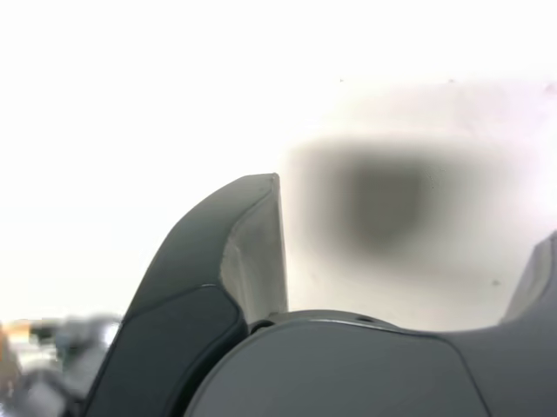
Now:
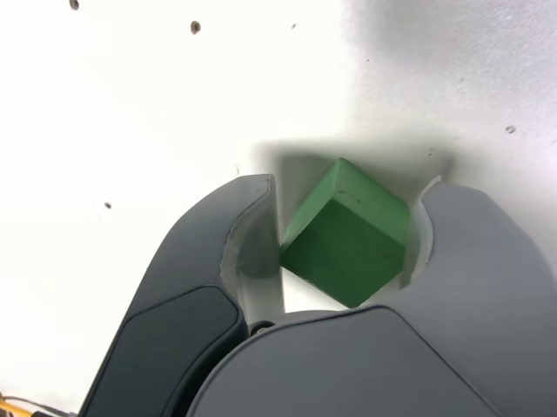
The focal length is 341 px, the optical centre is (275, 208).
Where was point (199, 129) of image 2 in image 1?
out of view
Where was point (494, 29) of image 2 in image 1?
out of view
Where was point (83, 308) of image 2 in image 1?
[51, 136]
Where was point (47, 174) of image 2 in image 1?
out of view
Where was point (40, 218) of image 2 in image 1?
out of view
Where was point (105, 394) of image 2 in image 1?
on the gripper
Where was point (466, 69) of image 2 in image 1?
out of view
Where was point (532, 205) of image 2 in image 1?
out of view
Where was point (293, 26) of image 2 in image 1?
out of view
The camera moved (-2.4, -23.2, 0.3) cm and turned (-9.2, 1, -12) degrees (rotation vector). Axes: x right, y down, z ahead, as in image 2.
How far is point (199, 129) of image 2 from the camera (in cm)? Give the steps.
In image 1: out of view, so can't triangulate
Depth by eye ≈ 16.3 cm
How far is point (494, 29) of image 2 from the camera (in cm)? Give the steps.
In image 1: out of view, so can't triangulate
Depth by eye ≈ 11.5 cm
